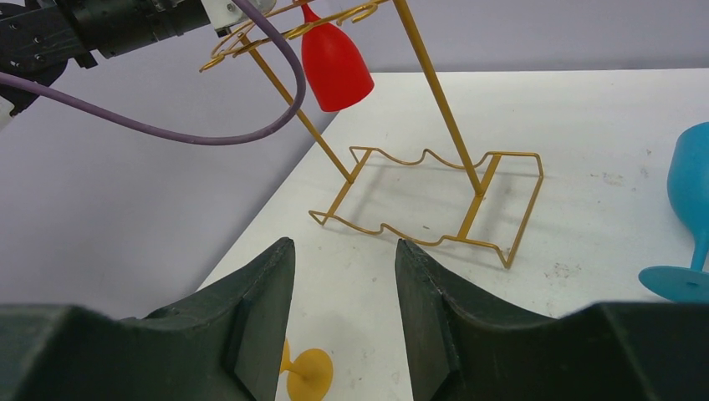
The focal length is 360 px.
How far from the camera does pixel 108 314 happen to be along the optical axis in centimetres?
65.2

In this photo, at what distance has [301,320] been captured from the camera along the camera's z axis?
0.562 meters

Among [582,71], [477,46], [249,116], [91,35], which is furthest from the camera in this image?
[249,116]

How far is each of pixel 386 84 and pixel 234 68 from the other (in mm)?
347

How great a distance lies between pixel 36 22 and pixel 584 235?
55.9 centimetres

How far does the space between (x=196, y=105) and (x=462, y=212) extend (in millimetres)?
515

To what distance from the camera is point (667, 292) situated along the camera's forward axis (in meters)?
0.341

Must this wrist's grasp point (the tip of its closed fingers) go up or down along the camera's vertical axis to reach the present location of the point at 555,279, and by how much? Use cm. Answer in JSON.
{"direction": "down", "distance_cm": 7.3}

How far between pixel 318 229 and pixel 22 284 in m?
0.472

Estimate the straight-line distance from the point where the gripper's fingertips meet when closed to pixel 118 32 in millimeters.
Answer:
290

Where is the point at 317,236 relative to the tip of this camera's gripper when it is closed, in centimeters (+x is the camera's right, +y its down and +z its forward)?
(-6.0, 4.7, 51.1)

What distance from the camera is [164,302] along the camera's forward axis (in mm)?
719

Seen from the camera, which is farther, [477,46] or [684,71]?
[477,46]

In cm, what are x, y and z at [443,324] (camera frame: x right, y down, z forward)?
(1.9, 2.6, 7.5)

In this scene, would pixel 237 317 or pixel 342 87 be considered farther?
pixel 342 87

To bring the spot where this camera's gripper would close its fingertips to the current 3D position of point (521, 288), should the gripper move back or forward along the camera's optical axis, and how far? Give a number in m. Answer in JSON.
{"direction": "forward", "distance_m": 0.276}

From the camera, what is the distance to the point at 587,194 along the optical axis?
1.492ft

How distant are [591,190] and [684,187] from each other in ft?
0.355

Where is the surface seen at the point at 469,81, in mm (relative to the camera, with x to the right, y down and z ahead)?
(231, -233, 711)

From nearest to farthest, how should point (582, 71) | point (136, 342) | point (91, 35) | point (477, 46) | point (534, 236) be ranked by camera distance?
point (136, 342) < point (91, 35) < point (534, 236) < point (582, 71) < point (477, 46)

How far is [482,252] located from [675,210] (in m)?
0.202

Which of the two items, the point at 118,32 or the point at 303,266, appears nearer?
the point at 118,32

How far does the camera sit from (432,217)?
0.556 m

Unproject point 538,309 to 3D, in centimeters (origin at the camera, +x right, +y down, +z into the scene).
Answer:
(20.8, 12.3, 40.3)

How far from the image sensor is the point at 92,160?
0.584m

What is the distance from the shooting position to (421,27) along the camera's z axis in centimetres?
72.3

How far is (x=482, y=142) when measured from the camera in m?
0.597
